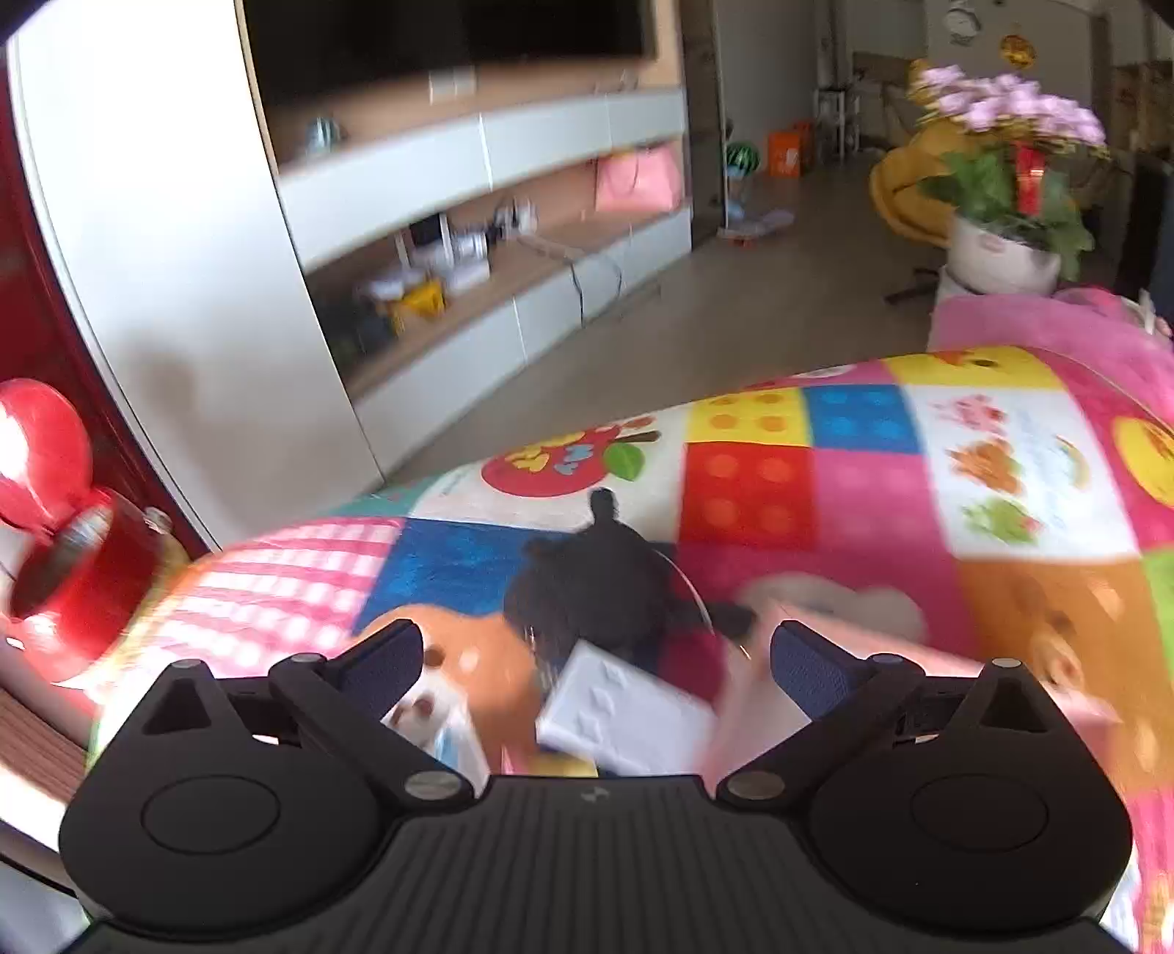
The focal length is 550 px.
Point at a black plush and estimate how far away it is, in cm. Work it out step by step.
Position in the image: (601, 584)
Opposite edges: (532, 646), (654, 549)
Span in pixels = sqrt((654 - 532)^2 + (646 - 549)^2) = 156 px
Real span ≈ 8.1 cm
Depth = focal length * real span / span in pixels = 550 * 8.1 / 156 = 28.6 cm
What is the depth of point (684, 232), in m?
2.07
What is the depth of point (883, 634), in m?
0.29
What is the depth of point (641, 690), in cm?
24.8
